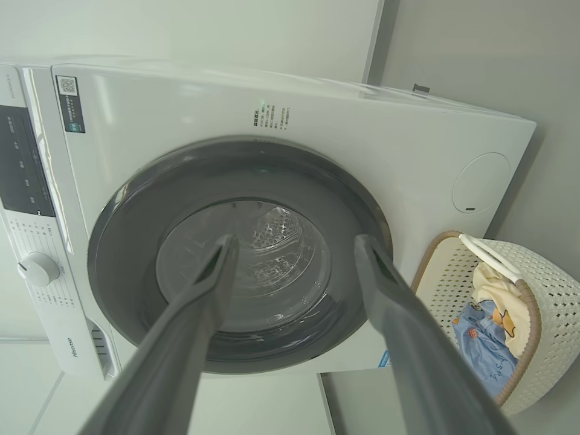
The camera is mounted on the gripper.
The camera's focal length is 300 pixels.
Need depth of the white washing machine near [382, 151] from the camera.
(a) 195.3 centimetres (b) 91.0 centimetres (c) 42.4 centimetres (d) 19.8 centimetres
(c) 42.4 centimetres
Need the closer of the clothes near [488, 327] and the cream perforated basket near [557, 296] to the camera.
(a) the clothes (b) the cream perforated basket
(b) the cream perforated basket
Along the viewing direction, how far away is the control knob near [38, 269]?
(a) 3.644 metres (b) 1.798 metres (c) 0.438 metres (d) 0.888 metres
(c) 0.438 metres
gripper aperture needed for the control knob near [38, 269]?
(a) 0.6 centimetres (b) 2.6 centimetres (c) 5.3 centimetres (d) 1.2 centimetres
(c) 5.3 centimetres
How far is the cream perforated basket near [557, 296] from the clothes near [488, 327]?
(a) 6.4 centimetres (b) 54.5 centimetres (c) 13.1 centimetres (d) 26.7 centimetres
(c) 13.1 centimetres
